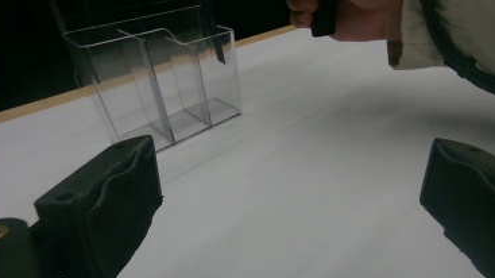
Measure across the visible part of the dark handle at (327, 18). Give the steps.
True span ≈ 2.1 cm
Endpoints: (313, 18), (335, 18)
Apparent span = 335 - 313 = 22 px
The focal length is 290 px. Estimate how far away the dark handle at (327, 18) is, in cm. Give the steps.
Depth = focal length × true span / apparent span = 290 × 2.1 / 22 = 27.7 cm
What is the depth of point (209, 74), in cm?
26.7
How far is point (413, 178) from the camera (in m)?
0.221
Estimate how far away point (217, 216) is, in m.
0.199
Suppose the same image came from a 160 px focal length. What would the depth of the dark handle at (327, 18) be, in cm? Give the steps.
Depth = focal length × true span / apparent span = 160 × 2.1 / 22 = 15.3 cm
